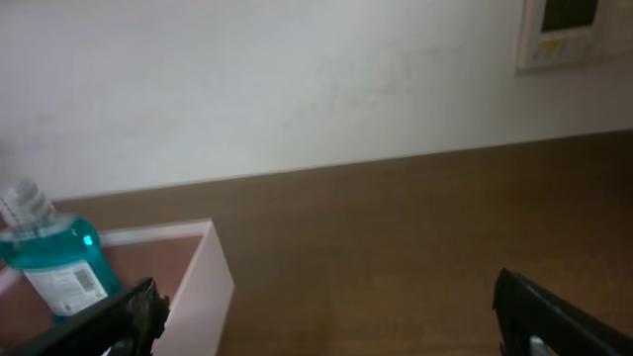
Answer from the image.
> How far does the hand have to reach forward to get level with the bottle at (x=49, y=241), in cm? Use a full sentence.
In the pointing direction, the distance still to close between the jaws and the bottle at (x=49, y=241) is 15.3cm.
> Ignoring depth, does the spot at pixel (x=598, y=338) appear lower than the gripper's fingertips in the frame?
Yes.
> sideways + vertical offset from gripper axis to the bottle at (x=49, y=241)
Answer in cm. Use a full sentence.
In the gripper's own frame, pointing the fingers straight at the bottle at (x=49, y=241) calls for a shift of 22.9cm left and 9.4cm down.
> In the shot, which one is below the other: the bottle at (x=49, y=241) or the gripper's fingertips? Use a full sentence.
In the shot, the gripper's fingertips are below the bottle at (x=49, y=241).
